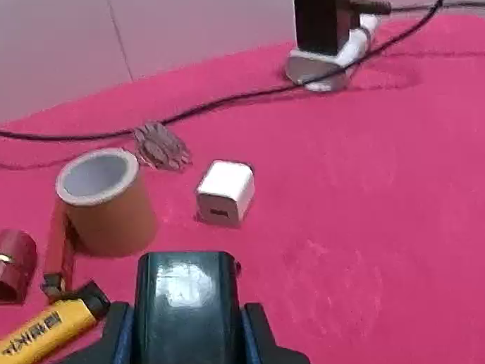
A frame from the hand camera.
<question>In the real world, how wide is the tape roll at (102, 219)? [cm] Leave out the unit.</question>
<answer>4.7</answer>
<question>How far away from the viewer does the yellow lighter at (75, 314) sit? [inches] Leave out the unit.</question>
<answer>8.8</answer>
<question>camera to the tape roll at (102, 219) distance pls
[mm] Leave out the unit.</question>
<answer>243</answer>
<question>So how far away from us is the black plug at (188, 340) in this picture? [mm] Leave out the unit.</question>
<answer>104</answer>
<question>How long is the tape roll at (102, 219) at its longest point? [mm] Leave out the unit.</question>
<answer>67</answer>
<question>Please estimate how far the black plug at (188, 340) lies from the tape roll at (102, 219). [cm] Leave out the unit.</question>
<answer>14.8</answer>
